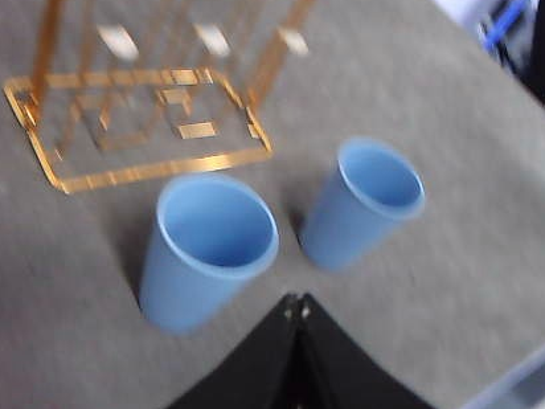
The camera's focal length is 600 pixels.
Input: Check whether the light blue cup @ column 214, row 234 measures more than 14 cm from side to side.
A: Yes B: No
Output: B
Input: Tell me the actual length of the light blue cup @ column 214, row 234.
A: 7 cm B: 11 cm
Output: B
